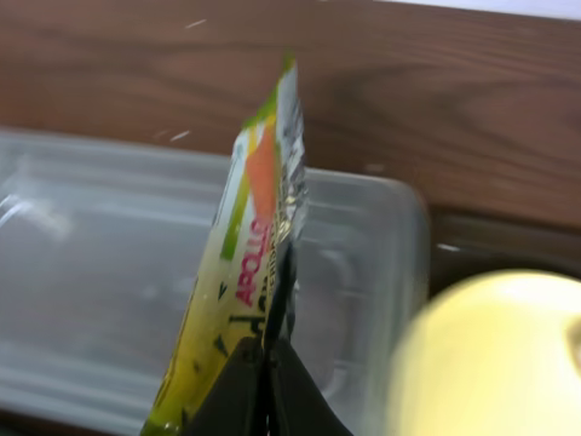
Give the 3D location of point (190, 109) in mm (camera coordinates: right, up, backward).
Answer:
(-88, 94, -337)

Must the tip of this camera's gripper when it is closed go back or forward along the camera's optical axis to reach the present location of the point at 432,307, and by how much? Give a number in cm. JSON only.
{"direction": "forward", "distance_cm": 15.8}

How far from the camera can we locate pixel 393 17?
360 mm

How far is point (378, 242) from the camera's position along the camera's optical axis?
0.291m

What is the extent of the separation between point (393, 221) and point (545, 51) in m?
0.202

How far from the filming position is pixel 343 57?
0.349 meters

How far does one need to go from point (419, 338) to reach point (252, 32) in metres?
0.294

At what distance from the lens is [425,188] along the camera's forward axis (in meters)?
0.307

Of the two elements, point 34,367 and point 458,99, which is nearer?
point 34,367

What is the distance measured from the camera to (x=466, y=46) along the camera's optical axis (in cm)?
34.8

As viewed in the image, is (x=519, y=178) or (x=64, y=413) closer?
(x=64, y=413)

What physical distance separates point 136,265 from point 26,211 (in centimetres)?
11.3

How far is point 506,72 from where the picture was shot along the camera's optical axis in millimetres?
338

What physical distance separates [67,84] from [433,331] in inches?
14.65

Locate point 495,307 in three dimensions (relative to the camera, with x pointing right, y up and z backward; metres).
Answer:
(0.133, -0.058, -0.266)

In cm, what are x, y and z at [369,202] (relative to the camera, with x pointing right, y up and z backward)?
(5.9, 1.1, -30.3)

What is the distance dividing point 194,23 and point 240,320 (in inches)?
14.16

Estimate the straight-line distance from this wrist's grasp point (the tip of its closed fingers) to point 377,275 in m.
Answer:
0.201

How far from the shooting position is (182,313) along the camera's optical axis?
27.9 cm

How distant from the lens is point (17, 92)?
1.152ft

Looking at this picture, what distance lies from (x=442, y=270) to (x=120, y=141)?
0.278 m

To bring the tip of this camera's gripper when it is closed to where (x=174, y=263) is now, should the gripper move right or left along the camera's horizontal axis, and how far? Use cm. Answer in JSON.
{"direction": "left", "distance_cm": 7.9}

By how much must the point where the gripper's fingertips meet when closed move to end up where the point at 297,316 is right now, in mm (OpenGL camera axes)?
(13, -35, -180)

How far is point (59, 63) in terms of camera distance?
36.0cm

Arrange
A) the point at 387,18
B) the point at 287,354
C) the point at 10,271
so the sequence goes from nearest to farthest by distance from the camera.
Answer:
the point at 287,354, the point at 10,271, the point at 387,18

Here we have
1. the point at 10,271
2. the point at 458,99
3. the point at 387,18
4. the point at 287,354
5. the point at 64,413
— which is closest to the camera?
the point at 287,354

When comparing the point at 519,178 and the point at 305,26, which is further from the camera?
the point at 305,26
